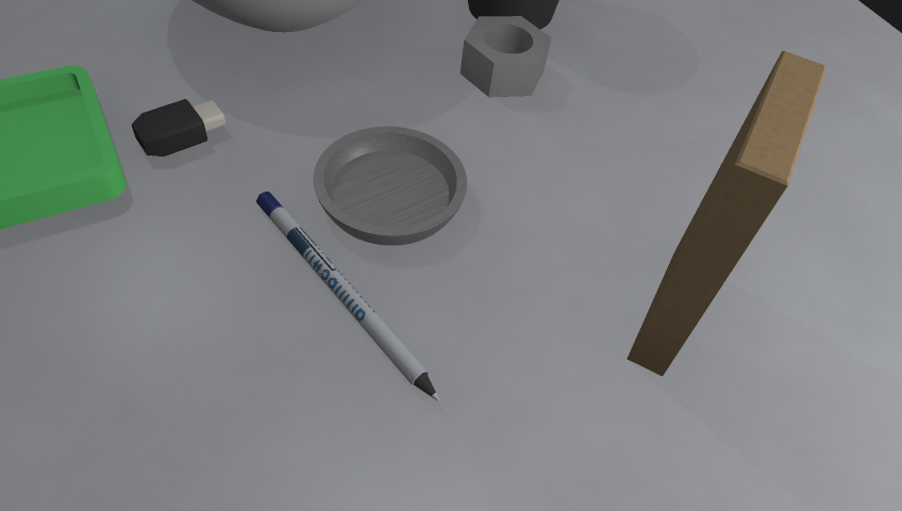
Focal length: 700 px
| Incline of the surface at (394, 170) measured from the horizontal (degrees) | 0 |
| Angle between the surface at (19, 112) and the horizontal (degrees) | 0 |
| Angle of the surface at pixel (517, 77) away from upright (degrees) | 0 |
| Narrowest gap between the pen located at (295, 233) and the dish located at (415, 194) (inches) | 0.5 |
